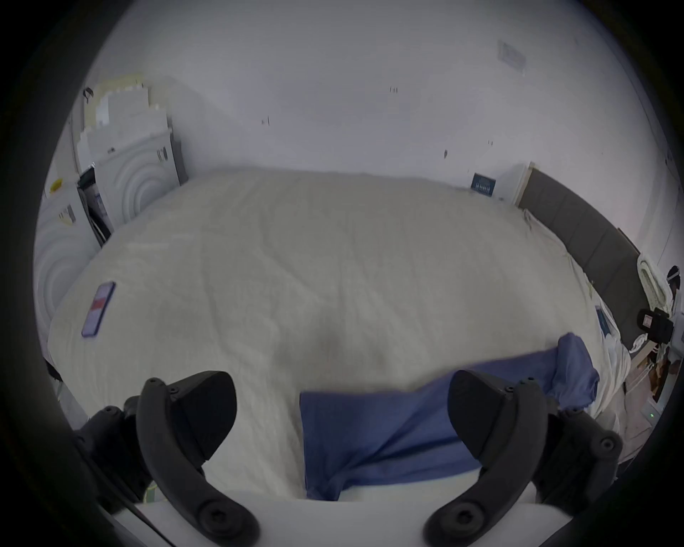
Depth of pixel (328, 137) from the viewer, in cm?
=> 89 cm
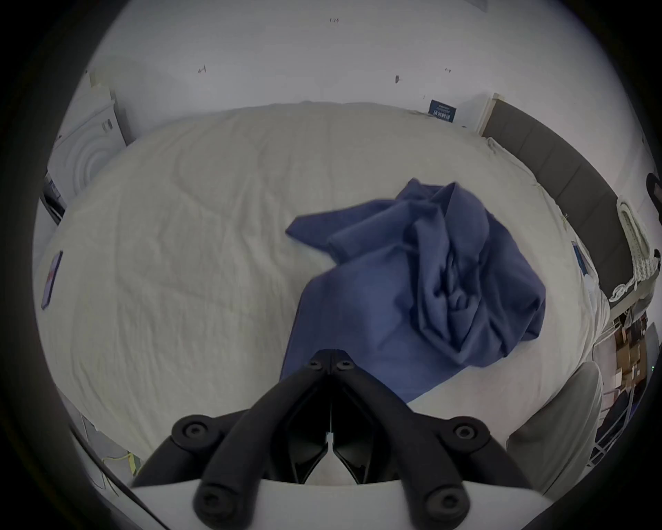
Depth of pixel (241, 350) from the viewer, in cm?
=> 15 cm
